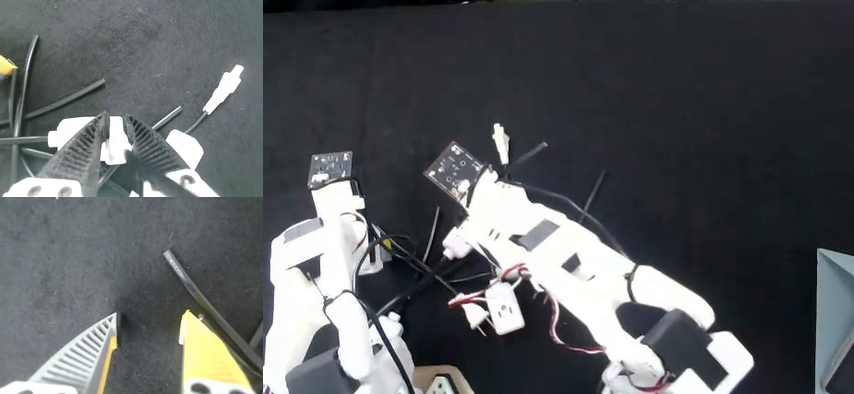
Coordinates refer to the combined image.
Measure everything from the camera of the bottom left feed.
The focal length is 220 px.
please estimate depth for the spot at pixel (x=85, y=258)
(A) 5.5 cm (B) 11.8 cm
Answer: (B) 11.8 cm
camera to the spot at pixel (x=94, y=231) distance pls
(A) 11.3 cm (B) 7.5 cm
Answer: (A) 11.3 cm
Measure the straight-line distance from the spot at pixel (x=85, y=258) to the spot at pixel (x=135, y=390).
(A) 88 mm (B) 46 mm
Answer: (A) 88 mm
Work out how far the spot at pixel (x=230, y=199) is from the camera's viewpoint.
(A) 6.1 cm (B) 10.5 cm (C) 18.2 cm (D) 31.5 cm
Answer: (B) 10.5 cm
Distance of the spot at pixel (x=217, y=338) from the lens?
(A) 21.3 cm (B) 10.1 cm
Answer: (B) 10.1 cm
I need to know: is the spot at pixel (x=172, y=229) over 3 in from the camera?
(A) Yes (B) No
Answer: (A) Yes
